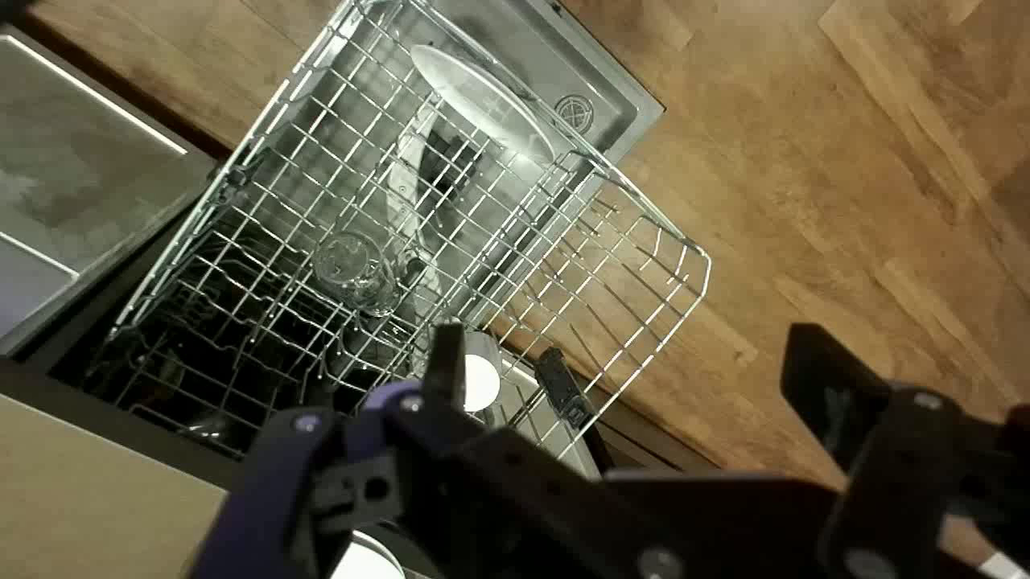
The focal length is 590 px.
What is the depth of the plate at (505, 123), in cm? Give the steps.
Actual size ≈ 18.8 cm
Edge pixels: (416, 45), (554, 158)
Apparent size = √((554 − 416)² + (158 − 45)²) = 178 px
Depth = focal length × actual size ÷ apparent size = 590 × 18.8 ÷ 178 = 62.3 cm
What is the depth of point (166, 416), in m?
0.656
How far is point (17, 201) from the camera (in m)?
0.656
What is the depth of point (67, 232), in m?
0.673
